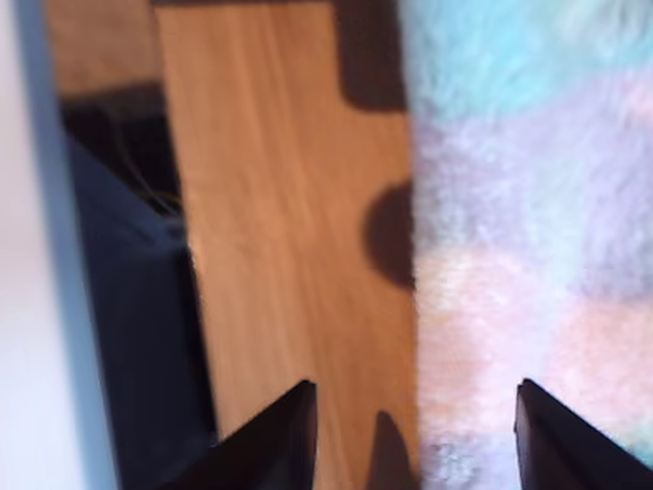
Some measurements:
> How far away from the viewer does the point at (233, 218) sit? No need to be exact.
19 centimetres
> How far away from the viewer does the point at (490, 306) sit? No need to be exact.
17 centimetres
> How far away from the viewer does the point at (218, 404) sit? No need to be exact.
18 centimetres
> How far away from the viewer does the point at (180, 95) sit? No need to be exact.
19 centimetres
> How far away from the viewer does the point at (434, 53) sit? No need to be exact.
18 centimetres
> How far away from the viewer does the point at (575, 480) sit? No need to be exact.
9 centimetres
